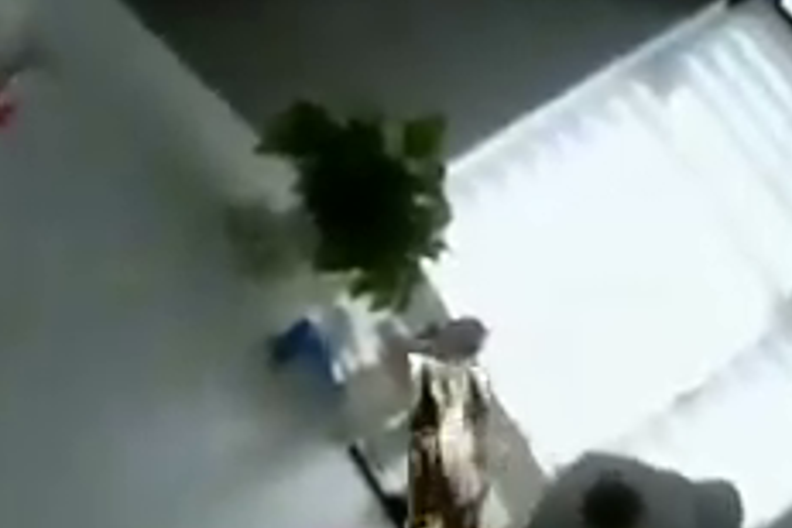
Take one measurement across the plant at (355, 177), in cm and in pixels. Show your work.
Actual span ≈ 27.3 cm
Opposite edges: (345, 272), (363, 115)
Span in pixels = sqrt((363 - 345)^2 + (272 - 115)^2) = 158 px
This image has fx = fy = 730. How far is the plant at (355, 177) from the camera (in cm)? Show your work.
Depth = focal length * actual span / span in pixels = 730 * 27.3 / 158 = 126.1 cm
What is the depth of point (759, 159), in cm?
248.2
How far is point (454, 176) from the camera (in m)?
2.68
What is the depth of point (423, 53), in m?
2.82
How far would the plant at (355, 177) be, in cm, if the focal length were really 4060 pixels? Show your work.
Depth = focal length * actual span / span in pixels = 4060 * 27.3 / 158 = 701.5 cm
